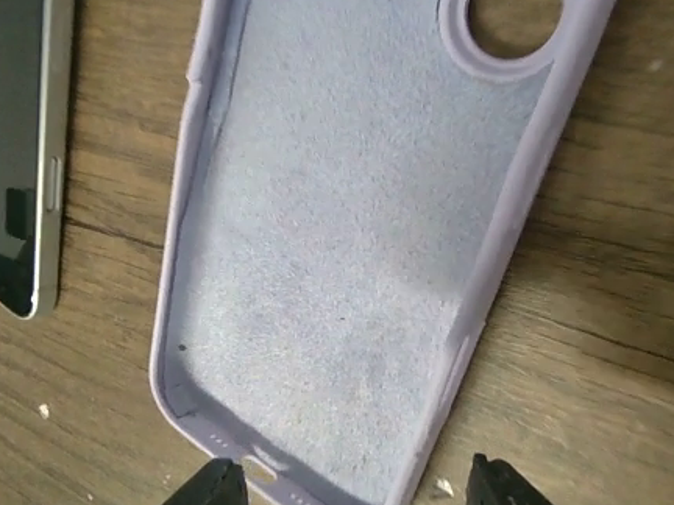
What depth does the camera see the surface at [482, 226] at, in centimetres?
11.5
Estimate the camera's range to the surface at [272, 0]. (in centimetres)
13.0
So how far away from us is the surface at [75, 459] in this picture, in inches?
8.4
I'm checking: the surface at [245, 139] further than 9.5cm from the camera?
Yep.
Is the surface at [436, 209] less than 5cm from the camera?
Nope.
